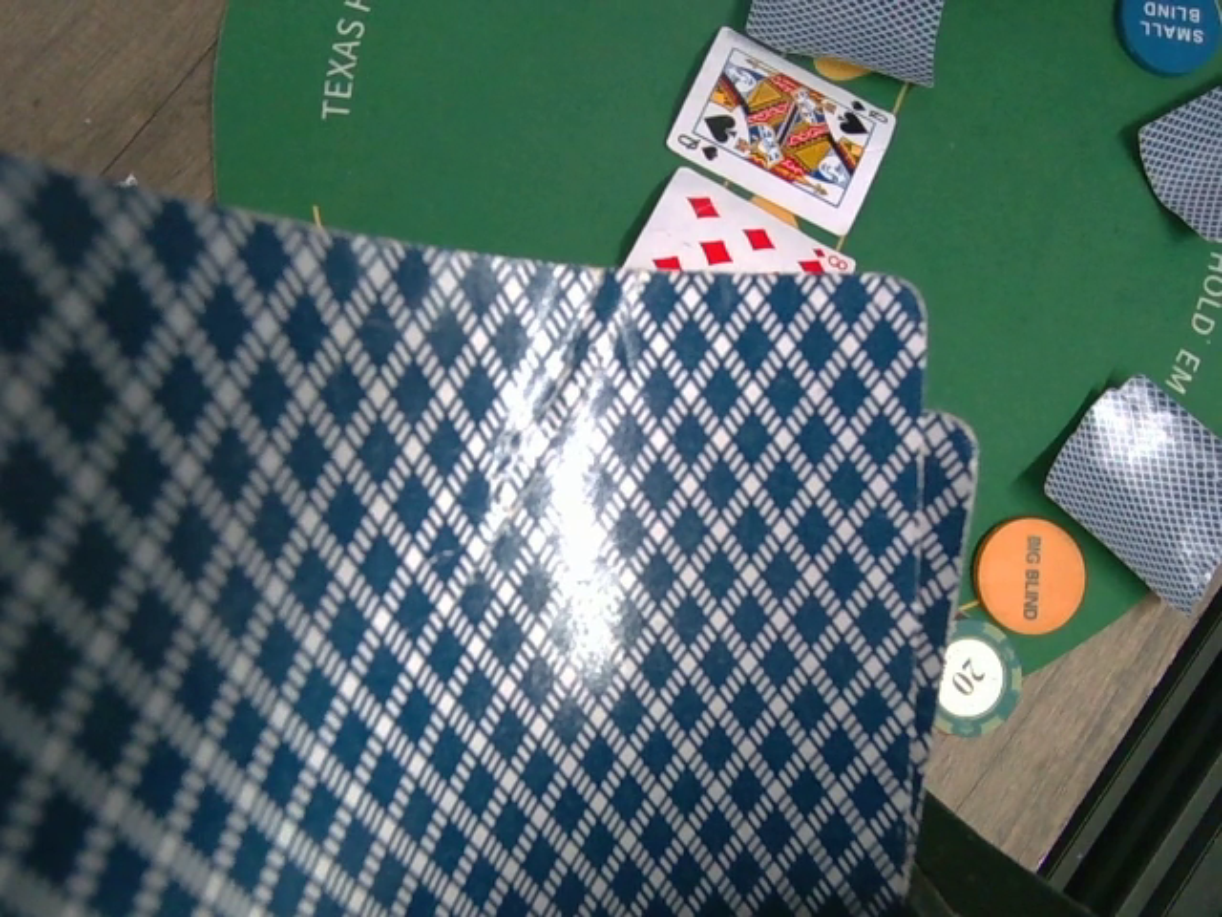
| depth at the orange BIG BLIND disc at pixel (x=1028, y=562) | 31.0 centimetres |
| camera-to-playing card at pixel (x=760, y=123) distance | 31.0 centimetres |
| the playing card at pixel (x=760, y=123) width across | 5.7 centimetres |
